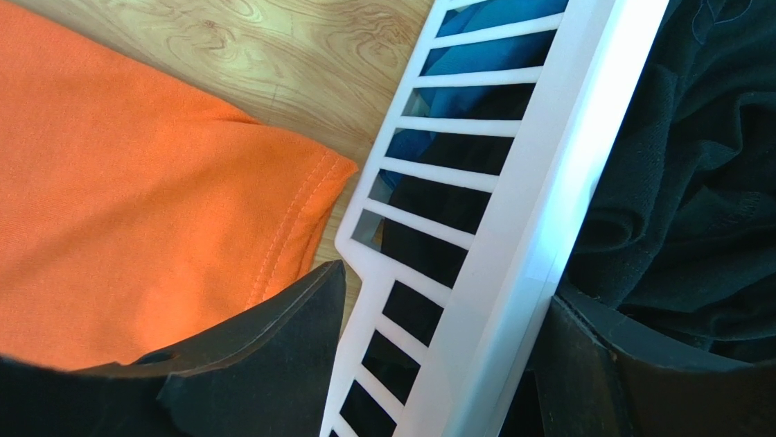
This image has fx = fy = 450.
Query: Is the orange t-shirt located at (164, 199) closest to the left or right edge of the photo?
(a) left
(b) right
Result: (a)
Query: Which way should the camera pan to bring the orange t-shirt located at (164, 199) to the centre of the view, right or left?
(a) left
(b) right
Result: (a)
